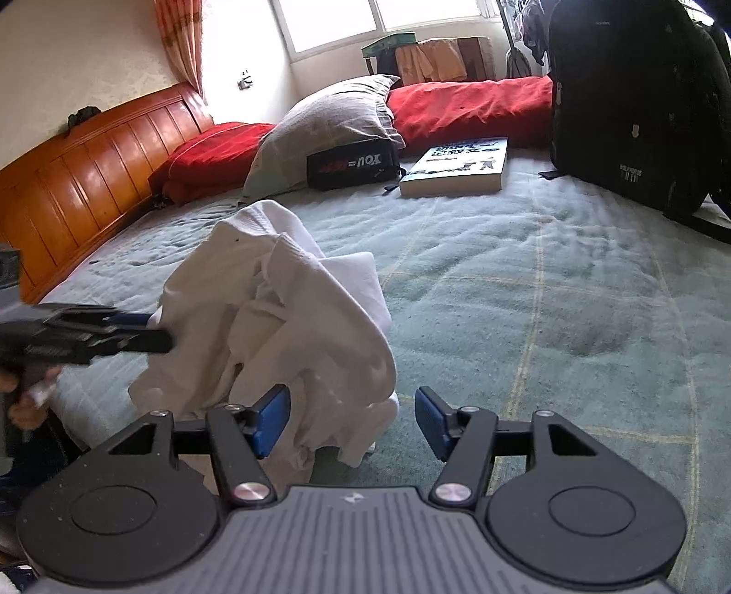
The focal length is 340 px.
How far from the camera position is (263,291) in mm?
174

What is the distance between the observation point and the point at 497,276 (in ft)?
1.079

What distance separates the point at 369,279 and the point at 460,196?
39.0 cm

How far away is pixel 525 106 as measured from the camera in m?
0.653

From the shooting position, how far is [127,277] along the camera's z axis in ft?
2.095

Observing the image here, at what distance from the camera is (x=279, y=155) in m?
0.793

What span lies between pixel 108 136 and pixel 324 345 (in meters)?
1.623

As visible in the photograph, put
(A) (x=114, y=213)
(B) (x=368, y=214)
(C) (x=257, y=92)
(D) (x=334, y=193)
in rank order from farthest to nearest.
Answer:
(C) (x=257, y=92)
(A) (x=114, y=213)
(D) (x=334, y=193)
(B) (x=368, y=214)

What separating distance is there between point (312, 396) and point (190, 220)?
0.883 metres

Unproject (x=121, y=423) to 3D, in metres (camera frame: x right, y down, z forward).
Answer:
(-0.267, 0.136, 0.286)

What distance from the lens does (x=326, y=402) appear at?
16.8 cm

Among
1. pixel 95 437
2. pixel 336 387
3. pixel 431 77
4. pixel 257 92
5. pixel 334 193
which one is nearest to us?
pixel 336 387

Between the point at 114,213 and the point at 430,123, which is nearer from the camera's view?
the point at 430,123

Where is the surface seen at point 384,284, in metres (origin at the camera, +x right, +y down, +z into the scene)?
(0.020, -0.013, 0.357)

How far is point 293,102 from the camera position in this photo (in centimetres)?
240.5

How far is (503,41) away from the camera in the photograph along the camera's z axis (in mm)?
1478

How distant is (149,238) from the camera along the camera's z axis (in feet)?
2.843

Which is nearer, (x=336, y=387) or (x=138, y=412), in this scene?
(x=336, y=387)

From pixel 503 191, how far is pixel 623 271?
10.11 inches

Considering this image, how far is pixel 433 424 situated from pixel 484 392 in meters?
0.143

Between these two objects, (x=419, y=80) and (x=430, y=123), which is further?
(x=419, y=80)

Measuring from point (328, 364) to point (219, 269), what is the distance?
8.5cm

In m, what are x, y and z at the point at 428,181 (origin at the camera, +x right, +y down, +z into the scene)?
(0.109, -0.201, 0.566)
